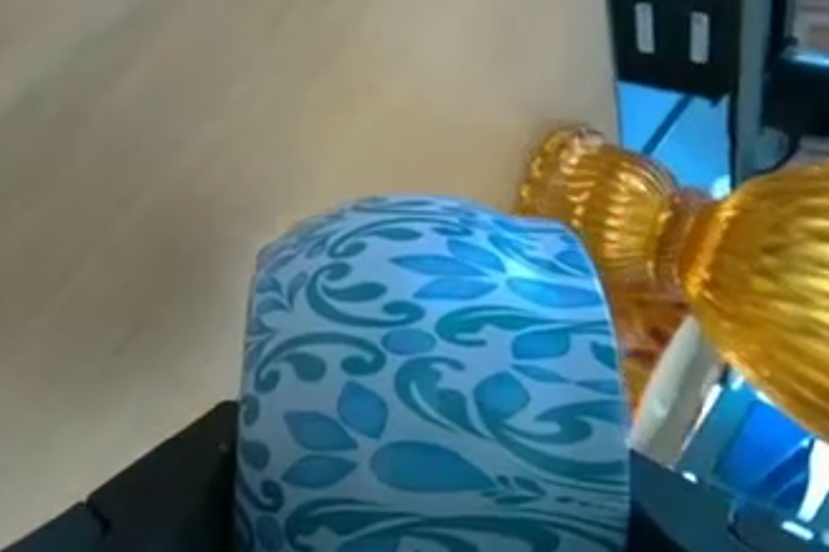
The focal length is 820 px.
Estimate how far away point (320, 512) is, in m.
0.077
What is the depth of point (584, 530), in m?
0.075
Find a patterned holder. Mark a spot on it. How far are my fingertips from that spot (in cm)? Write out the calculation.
Where the fingertips would meet: pixel (380, 437), depth ≈ 11.0 cm
Patterned holder: pixel (434, 484), depth ≈ 7.5 cm
Forward = object depth − fingertip depth = 7.5 − 11.0 = -3.5 cm
Right of the fingertips ≈ 0.2 cm
Down from the fingertips ≈ -0.2 cm
Total distance = √(forward² + right² + down²) = √((-3.5)² + 0.2² + (-0.2)²) = 3.5 cm
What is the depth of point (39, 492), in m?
0.118
